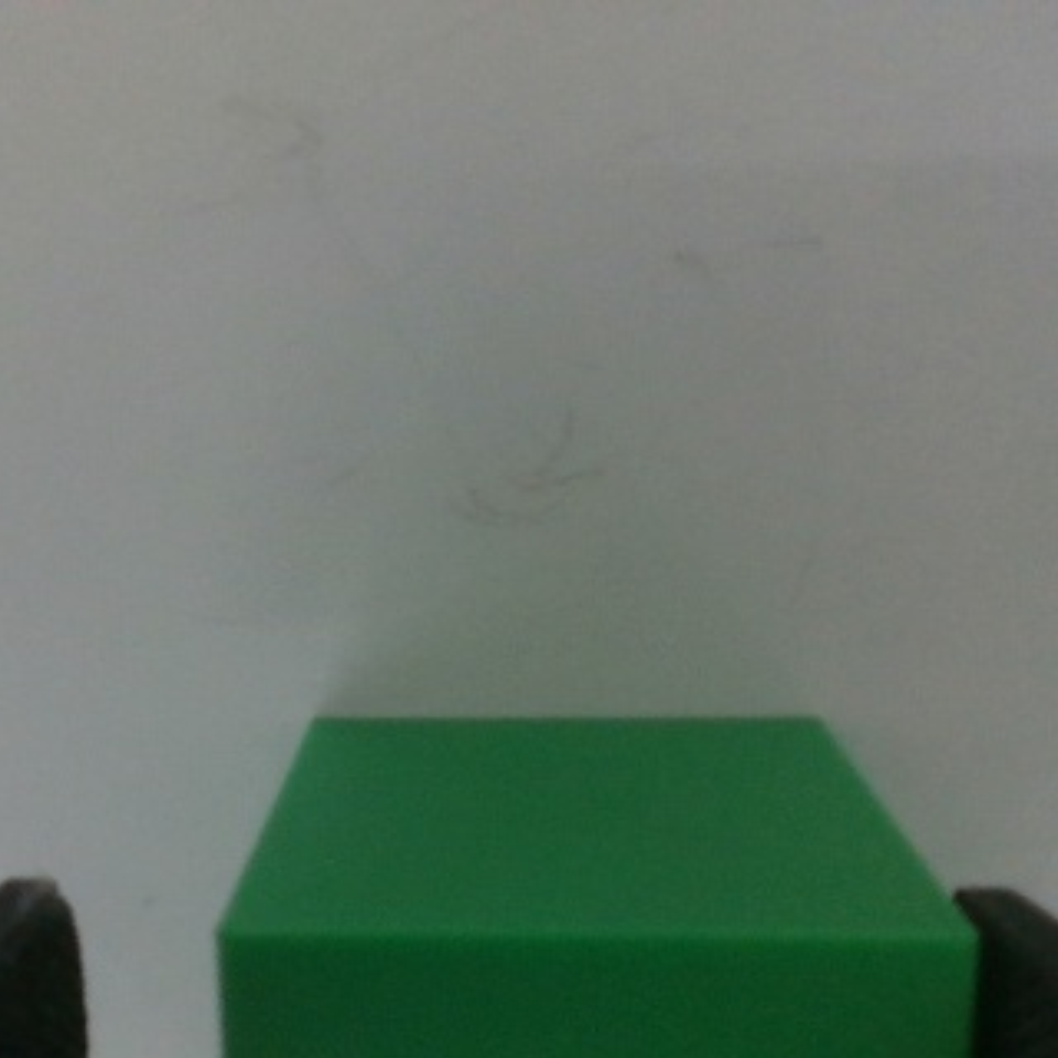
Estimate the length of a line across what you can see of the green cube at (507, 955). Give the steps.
Physical size ≈ 5.1 cm
Endpoints: (219, 955), (973, 955)
Apparent size = 973 - 219 = 754 px
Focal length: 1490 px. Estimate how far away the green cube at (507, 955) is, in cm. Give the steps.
Depth = focal length * physical size / apparent size = 1490 * 5.1 / 754 = 10.1 cm
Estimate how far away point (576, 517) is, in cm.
15.3
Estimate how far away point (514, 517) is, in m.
0.15
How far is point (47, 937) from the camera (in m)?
0.11
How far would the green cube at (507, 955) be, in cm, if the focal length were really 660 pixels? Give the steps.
Depth = focal length * physical size / apparent size = 660 * 5.1 / 754 = 4.5 cm
